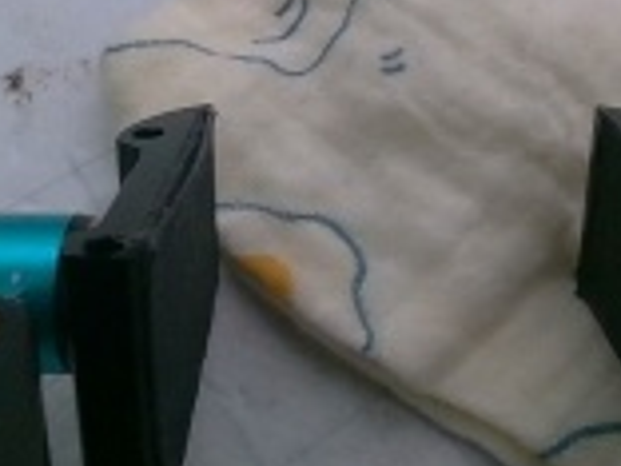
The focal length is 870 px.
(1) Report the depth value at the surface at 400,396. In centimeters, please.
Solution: It's about 10.5 cm away.
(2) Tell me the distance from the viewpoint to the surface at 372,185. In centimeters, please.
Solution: 9.6 cm from the camera.
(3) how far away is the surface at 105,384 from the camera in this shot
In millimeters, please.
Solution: The depth is 71 mm.
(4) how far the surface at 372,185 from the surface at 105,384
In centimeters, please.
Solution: approx 3.8 cm
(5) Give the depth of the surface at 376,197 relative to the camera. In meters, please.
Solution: Approximately 0.096 m.
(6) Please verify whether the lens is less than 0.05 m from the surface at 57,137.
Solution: No
